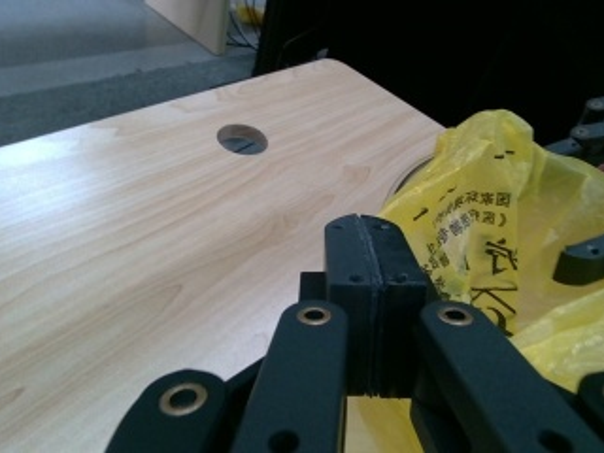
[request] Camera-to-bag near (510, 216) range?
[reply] Approximately 14.9cm
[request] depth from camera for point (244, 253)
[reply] Approximately 30.7cm
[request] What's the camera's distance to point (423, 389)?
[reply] Approximately 7.5cm
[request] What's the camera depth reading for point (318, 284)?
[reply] Approximately 9.5cm
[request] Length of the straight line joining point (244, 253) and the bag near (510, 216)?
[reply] Approximately 20.0cm
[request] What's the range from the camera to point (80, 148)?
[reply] Approximately 34.5cm
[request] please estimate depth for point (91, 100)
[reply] Approximately 144.9cm
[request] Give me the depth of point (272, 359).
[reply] Approximately 6.1cm
